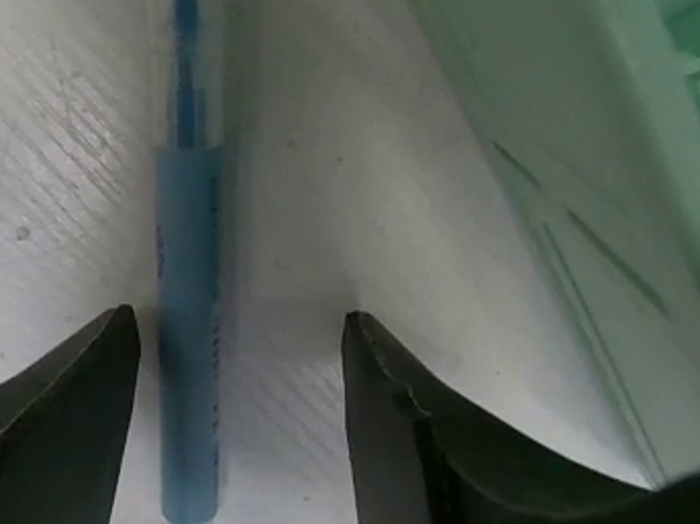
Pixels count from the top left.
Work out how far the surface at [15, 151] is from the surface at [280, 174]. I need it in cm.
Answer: 4.6
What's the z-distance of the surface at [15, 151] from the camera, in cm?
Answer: 13.4
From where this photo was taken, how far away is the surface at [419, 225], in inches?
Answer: 5.7
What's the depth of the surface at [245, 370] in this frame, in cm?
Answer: 15.2
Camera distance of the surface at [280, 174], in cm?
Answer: 13.9
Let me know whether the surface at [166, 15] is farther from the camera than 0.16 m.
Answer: No
